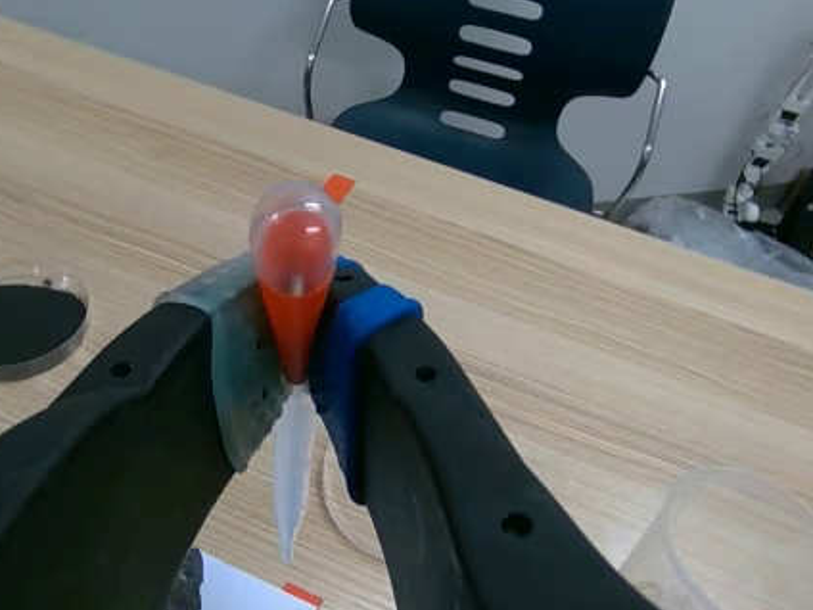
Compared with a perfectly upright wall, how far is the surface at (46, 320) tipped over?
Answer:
roughly 87 degrees
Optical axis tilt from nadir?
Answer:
roughly 46 degrees
